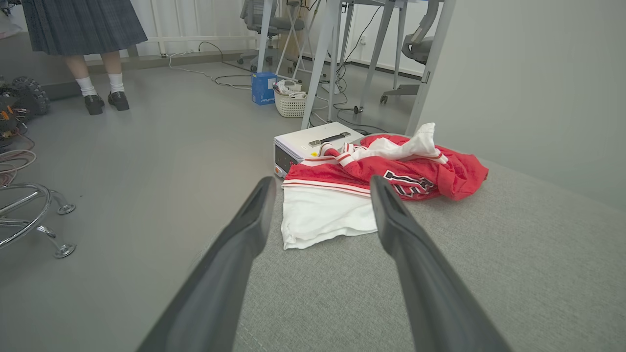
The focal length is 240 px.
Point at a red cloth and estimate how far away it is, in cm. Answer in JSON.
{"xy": [422, 179], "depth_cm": 30.2}
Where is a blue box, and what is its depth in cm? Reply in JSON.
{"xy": [264, 78], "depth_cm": 153.6}
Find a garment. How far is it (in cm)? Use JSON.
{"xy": [77, 27], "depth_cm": 107.4}
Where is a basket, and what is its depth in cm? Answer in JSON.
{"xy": [290, 105], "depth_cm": 143.0}
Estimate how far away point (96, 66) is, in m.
1.820
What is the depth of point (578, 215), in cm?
30.8
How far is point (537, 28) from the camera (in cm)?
49.1
